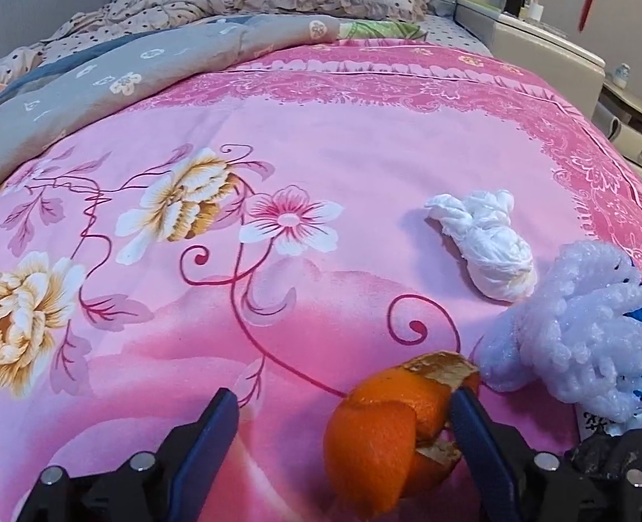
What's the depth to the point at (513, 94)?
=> 38.2 centimetres
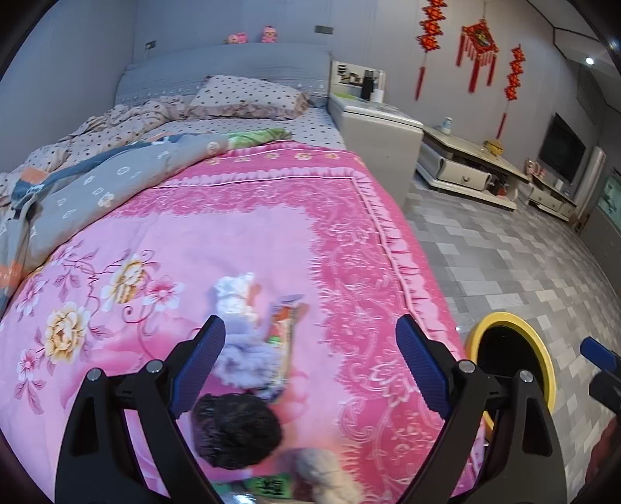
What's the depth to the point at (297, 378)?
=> 21.3 centimetres
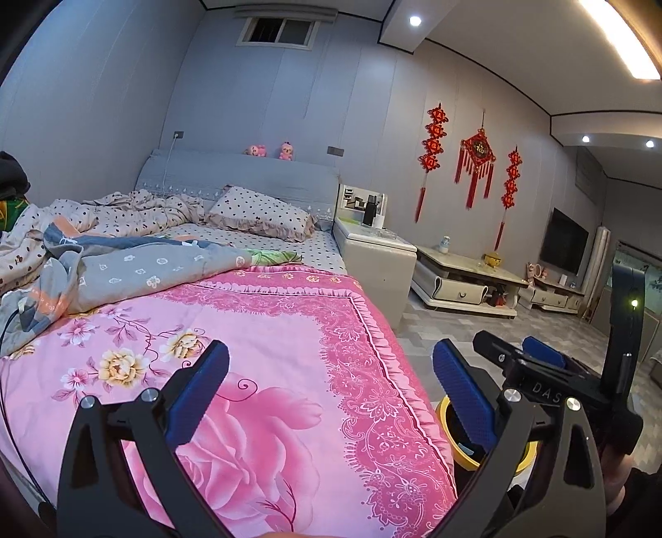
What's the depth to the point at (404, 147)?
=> 235.9 centimetres
